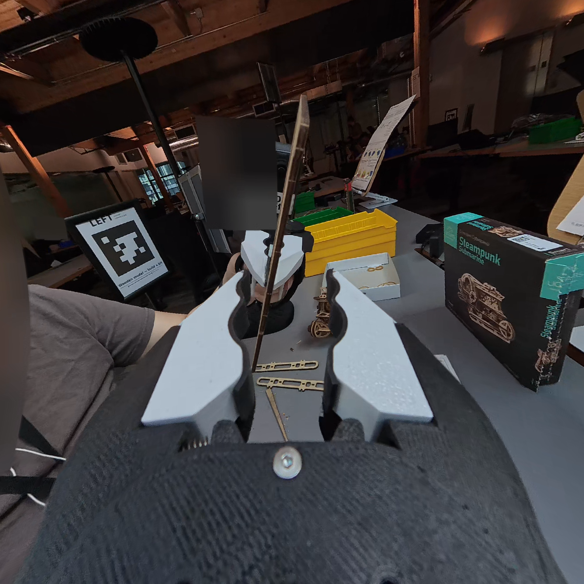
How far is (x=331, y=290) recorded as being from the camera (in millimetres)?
121

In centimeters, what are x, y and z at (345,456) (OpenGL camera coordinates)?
(1.1, -3.4, -5.1)

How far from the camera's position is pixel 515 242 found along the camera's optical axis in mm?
266

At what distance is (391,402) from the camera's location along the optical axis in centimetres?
6.6

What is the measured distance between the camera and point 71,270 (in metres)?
2.145

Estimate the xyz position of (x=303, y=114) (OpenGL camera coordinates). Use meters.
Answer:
(0.005, 0.082, -0.113)

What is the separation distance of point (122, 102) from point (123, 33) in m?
4.024

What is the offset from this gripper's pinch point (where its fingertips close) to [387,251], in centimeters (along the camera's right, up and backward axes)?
(27.2, 10.1, -54.3)

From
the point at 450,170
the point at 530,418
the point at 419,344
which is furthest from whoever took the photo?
the point at 450,170

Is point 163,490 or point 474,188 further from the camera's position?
point 474,188

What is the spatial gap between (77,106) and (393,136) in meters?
5.369

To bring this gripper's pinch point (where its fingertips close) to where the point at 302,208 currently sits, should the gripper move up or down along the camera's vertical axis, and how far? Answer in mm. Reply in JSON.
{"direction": "up", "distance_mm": 594}

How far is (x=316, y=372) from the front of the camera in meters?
0.408

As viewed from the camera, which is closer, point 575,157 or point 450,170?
point 575,157

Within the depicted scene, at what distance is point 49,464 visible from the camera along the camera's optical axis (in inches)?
11.73

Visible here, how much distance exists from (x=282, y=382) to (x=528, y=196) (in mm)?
2414

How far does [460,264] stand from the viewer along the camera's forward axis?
0.368 meters

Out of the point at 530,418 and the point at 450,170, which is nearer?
the point at 530,418

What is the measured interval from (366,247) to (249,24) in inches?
203.39

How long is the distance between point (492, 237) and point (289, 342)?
0.359 m

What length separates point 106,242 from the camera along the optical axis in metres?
0.807

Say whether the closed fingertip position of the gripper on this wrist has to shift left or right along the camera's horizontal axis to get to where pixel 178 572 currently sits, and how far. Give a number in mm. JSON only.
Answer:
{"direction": "left", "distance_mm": 16}

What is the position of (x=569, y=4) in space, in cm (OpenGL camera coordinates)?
(422.8, 437.2, -372.8)

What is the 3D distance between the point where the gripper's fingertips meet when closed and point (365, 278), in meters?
0.527

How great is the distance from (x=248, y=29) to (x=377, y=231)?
5133mm

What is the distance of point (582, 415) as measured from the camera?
0.258m

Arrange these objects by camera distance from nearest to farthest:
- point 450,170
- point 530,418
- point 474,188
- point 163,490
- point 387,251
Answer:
1. point 163,490
2. point 530,418
3. point 387,251
4. point 450,170
5. point 474,188
